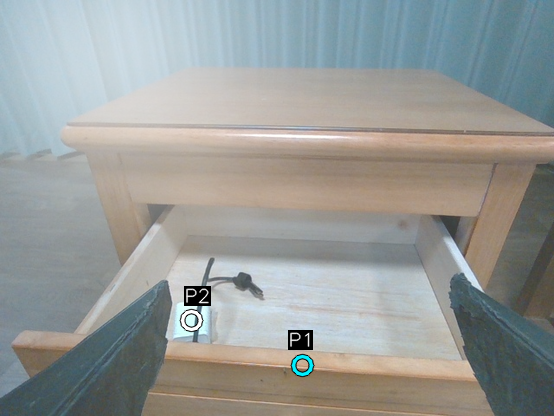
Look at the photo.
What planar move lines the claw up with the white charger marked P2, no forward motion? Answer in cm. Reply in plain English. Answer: Aligning the claw with the white charger marked P2 in the tool frame takes 9.5 cm to the left and 19.8 cm down.
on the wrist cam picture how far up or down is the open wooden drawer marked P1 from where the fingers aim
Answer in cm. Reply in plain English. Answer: To line the gripper up with the open wooden drawer marked P1 in its own frame, it must move 12.3 cm down.
